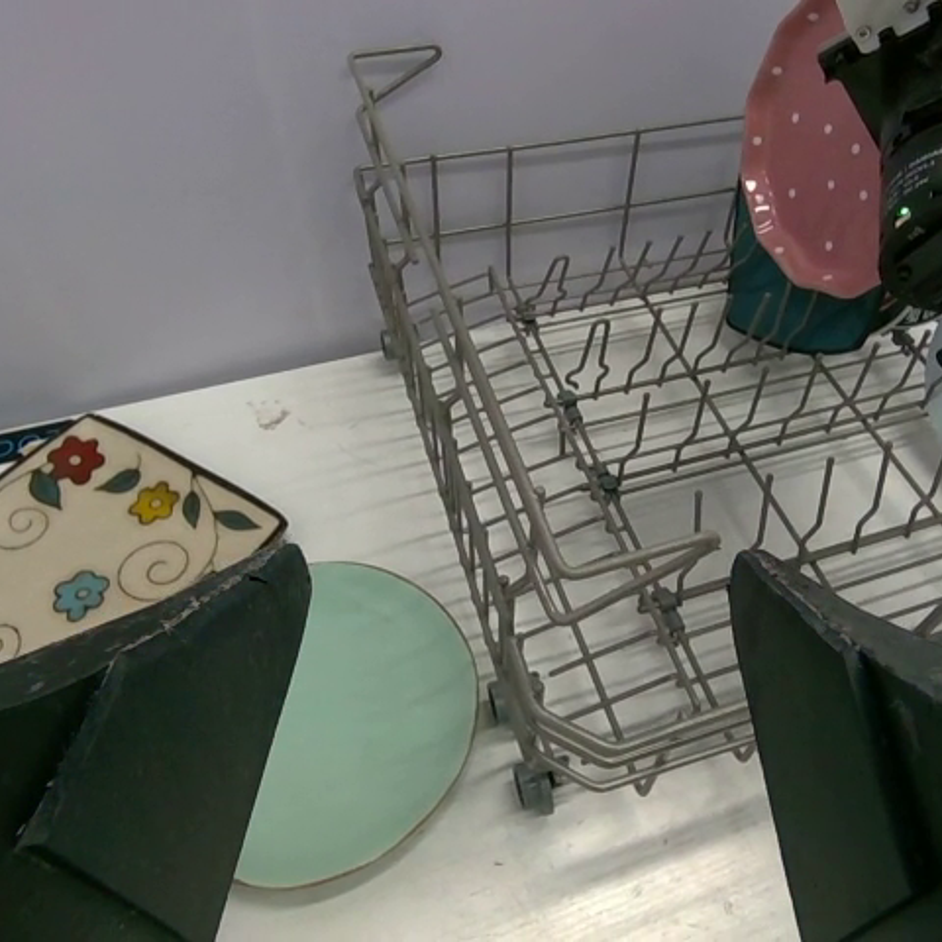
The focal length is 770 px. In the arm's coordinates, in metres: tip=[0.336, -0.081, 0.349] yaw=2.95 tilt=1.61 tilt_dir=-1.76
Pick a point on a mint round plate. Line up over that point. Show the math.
Mint round plate: at (375, 727)
Spot straight below the gripper: (505, 932)
Error right in the picture ≈ -0.083 m
Error up in the picture ≈ 0.106 m
Picture right, in the arm's axes = (cos(yaw), sin(yaw)) = (cos(2.95), sin(2.95)) = (-0.982, 0.190)
Picture up, in the arm's axes = (-sin(yaw), cos(yaw)) = (-0.190, -0.982)
Move = error right × picture right + error up × picture up = -0.083 × (-0.982, 0.190) + 0.106 × (-0.190, -0.982) = (0.061, -0.120) m
New position = tip + move = (0.336, -0.081) + (0.061, -0.120) = (0.397, -0.201) m
Length of the move = √(0.061² + (-0.120)²) = 0.135 m
Lined up already (within 0.02 m)? 0.135 ≥ 0.02, so no
